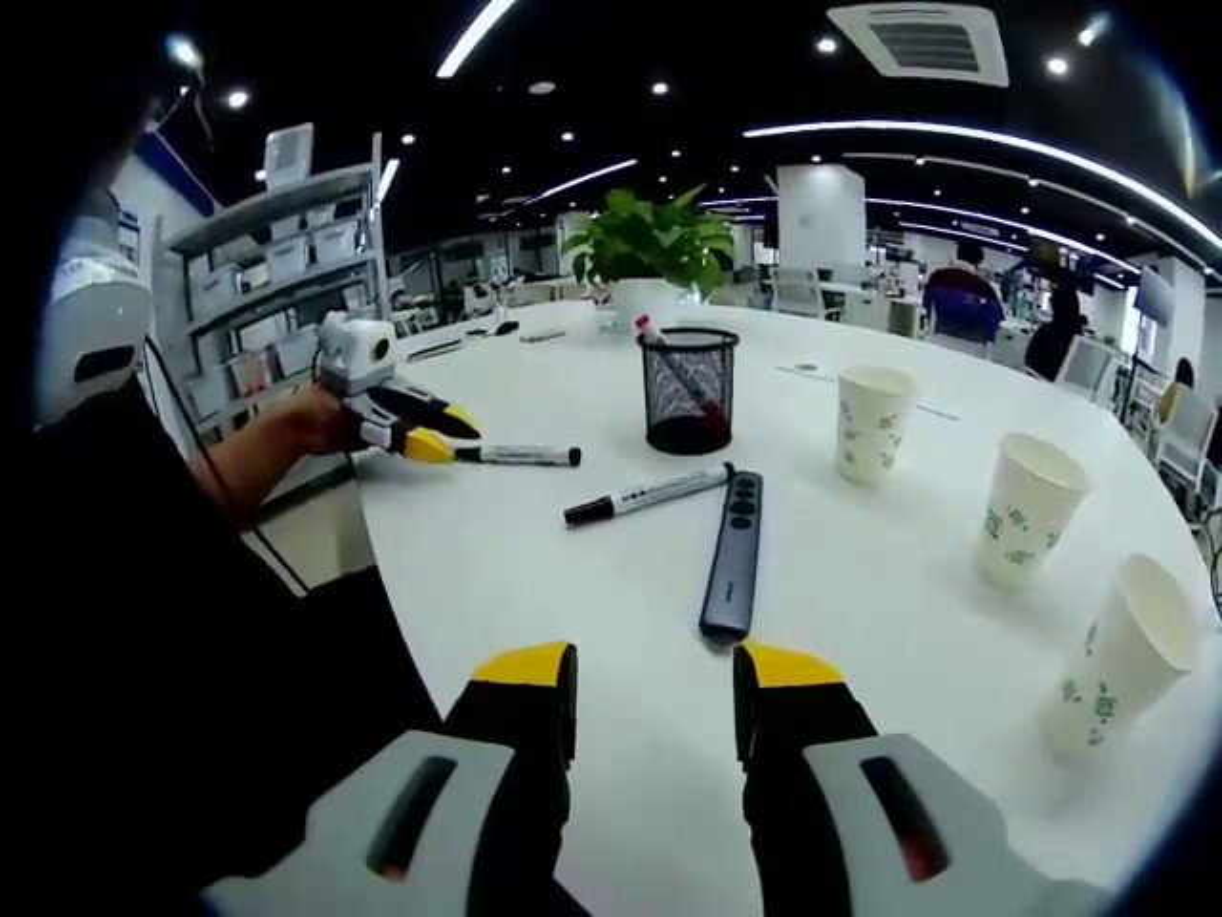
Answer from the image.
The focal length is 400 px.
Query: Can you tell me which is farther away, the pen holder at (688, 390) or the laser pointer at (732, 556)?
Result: the pen holder
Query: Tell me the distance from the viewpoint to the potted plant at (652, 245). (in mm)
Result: 718 millimeters
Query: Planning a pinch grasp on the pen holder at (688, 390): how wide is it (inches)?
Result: 3.0 inches
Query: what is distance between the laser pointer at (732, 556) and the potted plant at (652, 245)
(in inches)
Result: 27.7 inches
